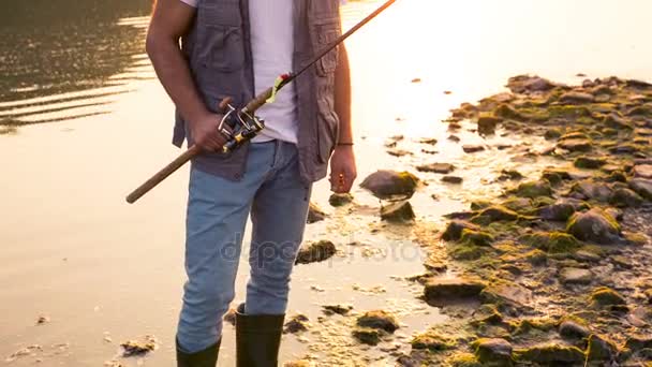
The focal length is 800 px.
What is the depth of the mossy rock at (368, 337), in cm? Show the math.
Endpoints: (352, 332), (382, 337)
True span ≈ 22.4 cm
Span in the image = √((382 - 352)² + (337 - 332)²) = 30 px
Distance = focal length × true span / span in the image = 800 × 22.4 / 30 = 597.3 cm
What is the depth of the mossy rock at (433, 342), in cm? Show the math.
Endpoints: (412, 339), (455, 344)
True span ≈ 30.6 cm
Span in the image = √((455 - 412)² + (344 - 339)²) = 43 px
Distance = focal length × true span / span in the image = 800 × 30.6 / 43 = 569.3 cm
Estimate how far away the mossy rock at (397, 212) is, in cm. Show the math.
Endpoints: (379, 214), (413, 210)
True span ≈ 34.2 cm
Span in the image = √((413 - 379)² + (214 - 210)²) = 34 px
Distance = focal length × true span / span in the image = 800 × 34.2 / 34 = 804.7 cm
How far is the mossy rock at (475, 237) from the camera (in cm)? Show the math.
Endpoints: (461, 234), (493, 240)
True span ≈ 30.5 cm
Span in the image = √((493 - 461)² + (240 - 234)²) = 33 px
Distance = focal length × true span / span in the image = 800 × 30.5 / 33 = 739.4 cm
